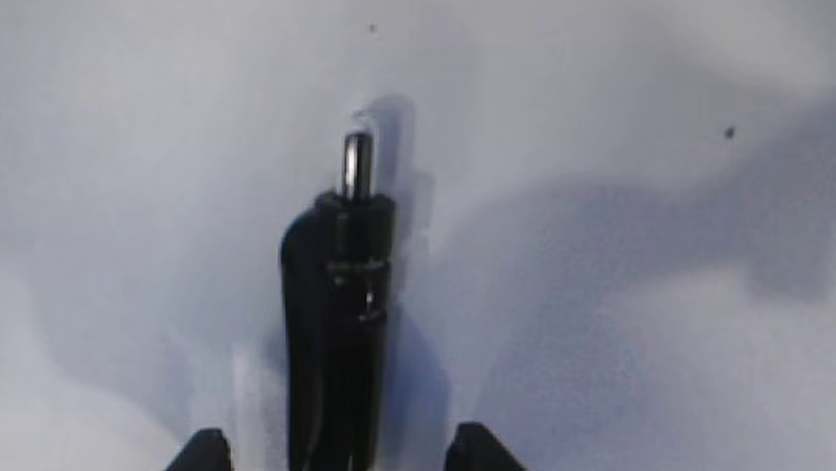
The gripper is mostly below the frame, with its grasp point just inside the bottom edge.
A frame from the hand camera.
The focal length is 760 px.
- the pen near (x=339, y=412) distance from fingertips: 1.0 centimetres
